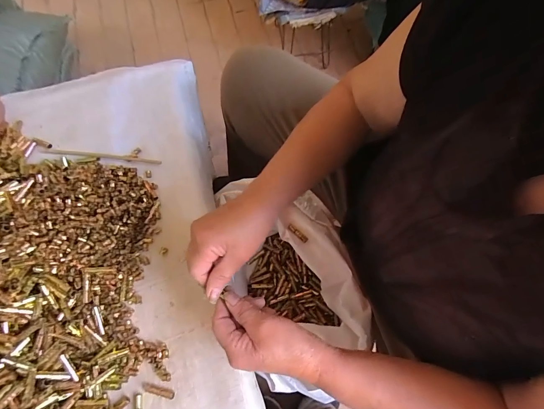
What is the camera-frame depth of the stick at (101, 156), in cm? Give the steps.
Opposite edges: (38, 149), (161, 161)
Physical size across the line of sight ≈ 21.3 cm
Apparent size = √((161 - 38)² + (161 - 149)²) = 124 px
Focal length ≈ 310 px
Depth = focal length · physical size / apparent size = 310 · 21.3 / 124 = 53.2 cm
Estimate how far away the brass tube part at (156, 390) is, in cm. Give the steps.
Opposite edges: (142, 385), (174, 395)
Physical size across the line of sight ≈ 4.6 cm
Apparent size = √((174 - 142)² + (395 - 385)²) = 34 px
Depth = focal length · physical size / apparent size = 310 · 4.6 / 34 = 41.9 cm
